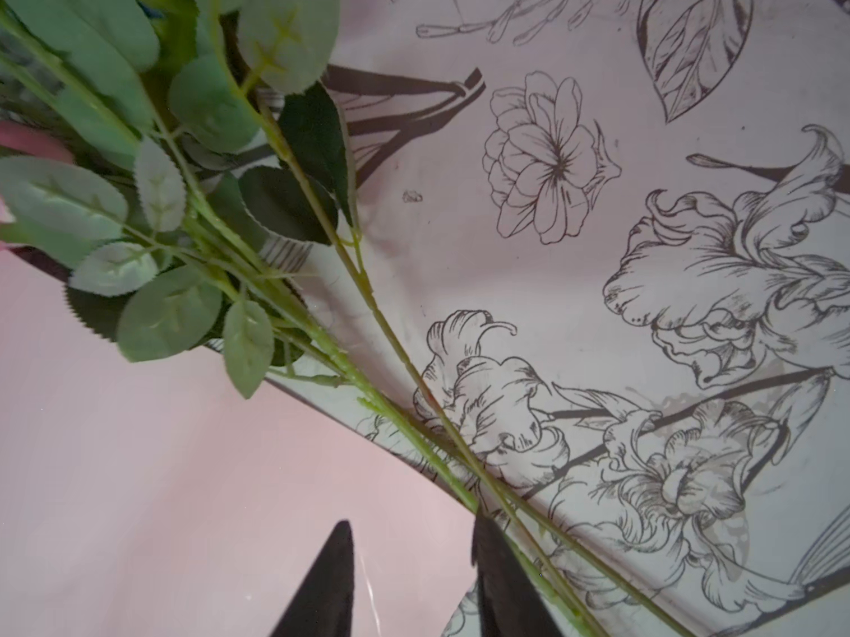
How far must the jaws travel forward to reach the level of the pink paper at (114,510)? Spell it out.
Answer:
Fifty-nine millimetres
How far must the jaws travel forward to reach the level of the bouquet at (65,117)? Spell it out.
Answer:
Eighty-nine millimetres
need to line up on the bouquet at (65,117), how much each way
Spell it out.
Answer:
One hundred twenty millimetres to the left and eighty-nine millimetres up
How far must the arm move sideways so the gripper is aligned with the pink paper at (114,510)? Spell it out.
Answer:
One hundred thirty-five millimetres to the left
